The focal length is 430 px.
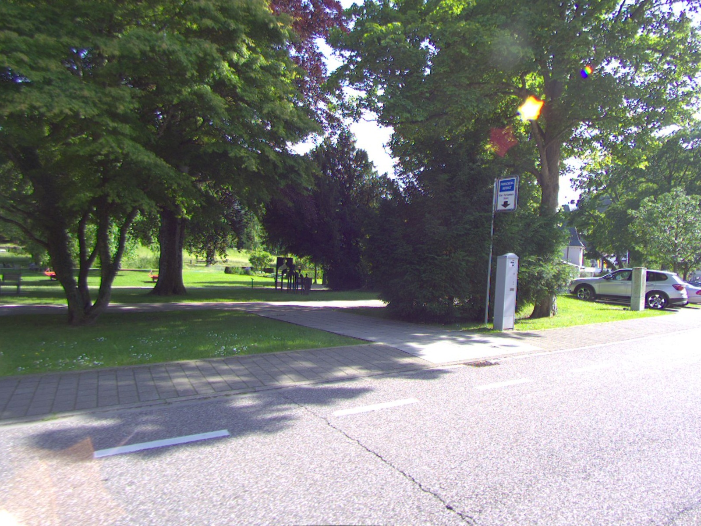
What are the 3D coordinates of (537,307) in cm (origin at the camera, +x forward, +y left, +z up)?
(1510, -650, -148)

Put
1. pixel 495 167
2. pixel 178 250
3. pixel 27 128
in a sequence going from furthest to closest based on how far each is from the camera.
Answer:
1. pixel 178 250
2. pixel 495 167
3. pixel 27 128

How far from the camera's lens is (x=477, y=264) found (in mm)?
11178

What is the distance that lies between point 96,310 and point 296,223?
20.4m

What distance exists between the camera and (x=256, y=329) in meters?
8.66

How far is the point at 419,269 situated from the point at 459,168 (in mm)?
2645

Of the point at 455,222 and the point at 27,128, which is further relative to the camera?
the point at 455,222

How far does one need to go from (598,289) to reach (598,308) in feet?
19.1

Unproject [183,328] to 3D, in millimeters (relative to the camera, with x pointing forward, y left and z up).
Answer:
(8922, 3490, -1301)

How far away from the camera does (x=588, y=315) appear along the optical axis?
13.6 m

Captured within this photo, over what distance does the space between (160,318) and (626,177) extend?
2183 inches

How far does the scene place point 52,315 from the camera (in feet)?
36.9

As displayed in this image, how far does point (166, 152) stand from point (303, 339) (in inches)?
211

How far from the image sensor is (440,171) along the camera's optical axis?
10.1m

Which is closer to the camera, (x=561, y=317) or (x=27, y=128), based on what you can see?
(x=27, y=128)

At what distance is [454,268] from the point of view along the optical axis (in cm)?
1075

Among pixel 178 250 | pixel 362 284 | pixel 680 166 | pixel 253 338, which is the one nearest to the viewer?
pixel 253 338

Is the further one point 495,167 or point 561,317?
point 561,317

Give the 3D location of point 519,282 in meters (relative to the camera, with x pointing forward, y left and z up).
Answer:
(12.47, -4.84, -0.52)

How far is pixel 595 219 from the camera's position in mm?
62712

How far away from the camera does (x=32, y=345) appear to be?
655 cm

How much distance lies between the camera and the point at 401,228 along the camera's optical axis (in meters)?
11.6

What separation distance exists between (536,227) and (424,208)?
343cm
